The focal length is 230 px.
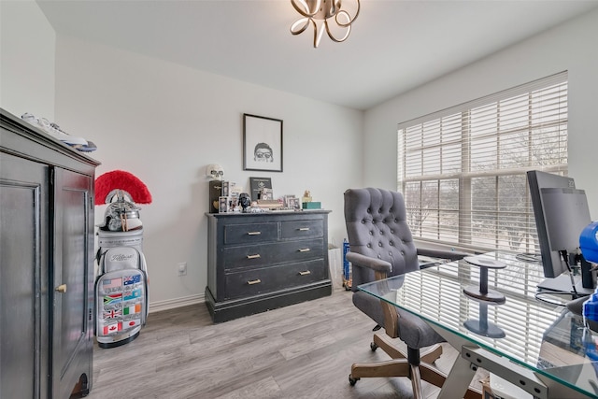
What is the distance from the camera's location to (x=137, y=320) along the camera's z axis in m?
1.86

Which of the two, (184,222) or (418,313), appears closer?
(418,313)

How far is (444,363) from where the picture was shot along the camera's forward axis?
159 cm

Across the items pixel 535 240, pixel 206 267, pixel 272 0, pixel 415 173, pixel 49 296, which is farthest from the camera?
pixel 415 173

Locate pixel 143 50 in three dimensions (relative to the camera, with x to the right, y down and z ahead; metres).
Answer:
(-1.48, -1.41, 2.23)

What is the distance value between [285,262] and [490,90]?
8.74 ft

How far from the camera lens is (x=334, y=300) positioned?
8.59 feet

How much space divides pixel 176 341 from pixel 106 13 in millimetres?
2569

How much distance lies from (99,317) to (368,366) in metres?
1.92

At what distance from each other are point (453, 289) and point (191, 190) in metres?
2.42

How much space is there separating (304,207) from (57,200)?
2.27m

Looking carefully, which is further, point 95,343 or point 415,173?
point 415,173

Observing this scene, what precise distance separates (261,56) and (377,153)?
2118 millimetres

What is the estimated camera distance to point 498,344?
0.70m

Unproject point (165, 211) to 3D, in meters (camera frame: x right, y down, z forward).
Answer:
(-1.36, 0.12, 2.40)

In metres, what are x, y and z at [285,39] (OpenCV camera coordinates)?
(-0.12, -1.39, 2.05)

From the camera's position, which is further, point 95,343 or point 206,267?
point 206,267

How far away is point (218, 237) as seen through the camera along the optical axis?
2195 mm

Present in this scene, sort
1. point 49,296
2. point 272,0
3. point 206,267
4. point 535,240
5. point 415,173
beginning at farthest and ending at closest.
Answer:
1. point 415,173
2. point 206,267
3. point 535,240
4. point 272,0
5. point 49,296

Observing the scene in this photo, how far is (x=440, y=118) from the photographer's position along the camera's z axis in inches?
108

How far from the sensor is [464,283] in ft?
3.92

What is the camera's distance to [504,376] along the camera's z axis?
69 cm

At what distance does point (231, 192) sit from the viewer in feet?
8.46
